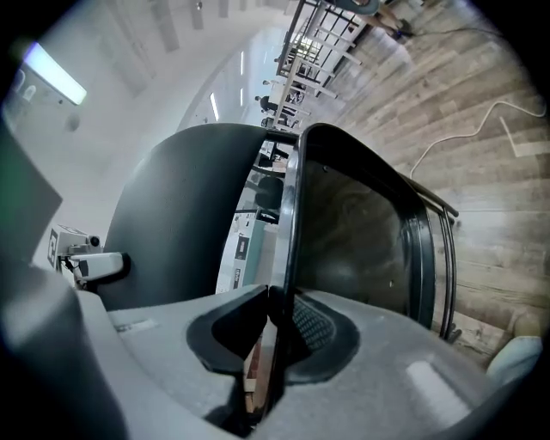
Checking: how far is the spot at <255, 256> from my camera right now? (in millimeters) Format: JSON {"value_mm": 286}
the depth at the spot at <266, 262>? (in millimeters) Format: JSON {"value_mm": 295}
Of the spot at <312, 116> and the spot at <274, 200>, which sits deeper in the scene? Format: JSON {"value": "spot at <312, 116>"}
Tell me whether the spot at <356, 135> is closer to the camera than the spot at <247, 270>. Format: JSON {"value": false}
Check: the spot at <278, 177> nearer than 2500 millimetres to camera? Format: JSON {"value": true}
How much distance lies between the spot at <247, 270> and the spot at <312, 116>, point to point? (in millimeters) Format: JSON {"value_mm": 3170}
